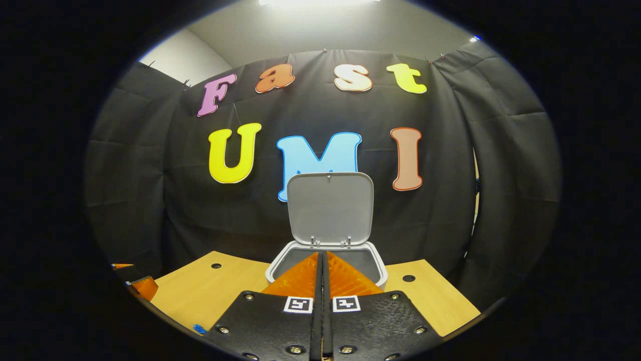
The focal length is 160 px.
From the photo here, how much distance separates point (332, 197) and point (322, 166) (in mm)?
290

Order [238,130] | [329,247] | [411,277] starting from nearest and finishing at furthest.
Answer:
[329,247] → [411,277] → [238,130]

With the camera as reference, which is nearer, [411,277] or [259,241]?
[411,277]

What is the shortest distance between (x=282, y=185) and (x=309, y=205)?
31.8 cm

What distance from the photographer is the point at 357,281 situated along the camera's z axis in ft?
0.30

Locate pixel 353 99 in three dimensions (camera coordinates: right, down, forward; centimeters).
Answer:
(13.4, -42.7, 60.6)

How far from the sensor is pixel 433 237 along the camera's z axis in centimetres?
61.3

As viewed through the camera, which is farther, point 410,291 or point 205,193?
point 205,193

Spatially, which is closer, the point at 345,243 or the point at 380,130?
the point at 345,243

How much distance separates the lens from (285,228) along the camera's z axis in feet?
2.13

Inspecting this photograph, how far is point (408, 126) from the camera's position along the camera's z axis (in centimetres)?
59.3

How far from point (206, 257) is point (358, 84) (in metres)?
1.25

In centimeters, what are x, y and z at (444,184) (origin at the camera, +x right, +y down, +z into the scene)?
(55.9, -0.1, 58.3)

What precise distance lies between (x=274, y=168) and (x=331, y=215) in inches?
15.29

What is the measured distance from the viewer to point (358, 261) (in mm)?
371

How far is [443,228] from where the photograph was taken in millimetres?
585

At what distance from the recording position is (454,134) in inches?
20.99

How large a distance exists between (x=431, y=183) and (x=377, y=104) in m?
0.47

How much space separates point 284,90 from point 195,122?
1.898 feet

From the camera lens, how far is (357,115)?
0.61m

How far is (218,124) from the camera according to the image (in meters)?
0.64

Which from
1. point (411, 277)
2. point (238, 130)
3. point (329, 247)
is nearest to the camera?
point (329, 247)

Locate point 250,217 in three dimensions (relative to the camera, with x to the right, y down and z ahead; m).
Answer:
(-0.326, 0.165, 0.655)
